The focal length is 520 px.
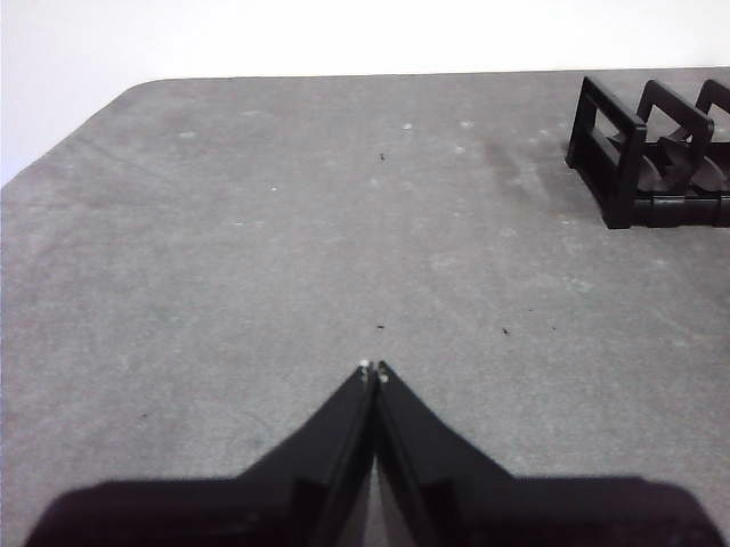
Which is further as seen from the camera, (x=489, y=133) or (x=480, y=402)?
(x=489, y=133)

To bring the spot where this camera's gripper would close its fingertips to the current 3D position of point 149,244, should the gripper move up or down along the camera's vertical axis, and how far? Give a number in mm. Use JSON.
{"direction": "up", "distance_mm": 49}

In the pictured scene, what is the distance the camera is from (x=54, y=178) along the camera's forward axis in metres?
0.494

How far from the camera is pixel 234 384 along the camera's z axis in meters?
0.278

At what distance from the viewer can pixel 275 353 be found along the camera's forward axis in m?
0.295

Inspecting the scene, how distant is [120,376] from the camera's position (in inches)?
11.25

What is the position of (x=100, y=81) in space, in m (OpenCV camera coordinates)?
(-0.386, -0.274, 0.738)

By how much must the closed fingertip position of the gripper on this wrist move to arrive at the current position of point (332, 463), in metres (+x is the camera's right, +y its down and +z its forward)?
(-0.006, 0.003, -0.051)

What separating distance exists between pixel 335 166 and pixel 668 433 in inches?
13.94

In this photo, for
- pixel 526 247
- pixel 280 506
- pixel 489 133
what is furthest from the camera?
pixel 489 133

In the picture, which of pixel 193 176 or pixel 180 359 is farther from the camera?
pixel 193 176

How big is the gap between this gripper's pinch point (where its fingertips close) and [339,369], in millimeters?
155

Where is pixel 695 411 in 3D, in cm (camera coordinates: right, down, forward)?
(15.7, 6.7, 25.4)

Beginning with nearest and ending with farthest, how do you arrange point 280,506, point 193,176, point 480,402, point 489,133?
point 280,506
point 480,402
point 193,176
point 489,133

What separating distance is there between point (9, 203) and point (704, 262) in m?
0.555

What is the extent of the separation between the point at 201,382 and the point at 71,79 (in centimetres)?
65.1

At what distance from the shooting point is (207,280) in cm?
35.3

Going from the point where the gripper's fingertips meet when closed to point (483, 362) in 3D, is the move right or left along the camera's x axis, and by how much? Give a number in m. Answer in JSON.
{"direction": "right", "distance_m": 0.060}

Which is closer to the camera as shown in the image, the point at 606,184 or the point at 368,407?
the point at 368,407

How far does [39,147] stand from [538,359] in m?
0.799

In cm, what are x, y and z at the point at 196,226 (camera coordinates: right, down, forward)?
(-14.1, -3.8, 41.4)

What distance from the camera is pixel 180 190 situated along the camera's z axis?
1.520ft

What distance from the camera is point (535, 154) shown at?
0.504 meters

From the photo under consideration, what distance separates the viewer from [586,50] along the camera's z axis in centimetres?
72.6

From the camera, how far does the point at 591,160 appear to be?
0.431m

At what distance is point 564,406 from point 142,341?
0.238 m

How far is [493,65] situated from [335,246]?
0.489 m
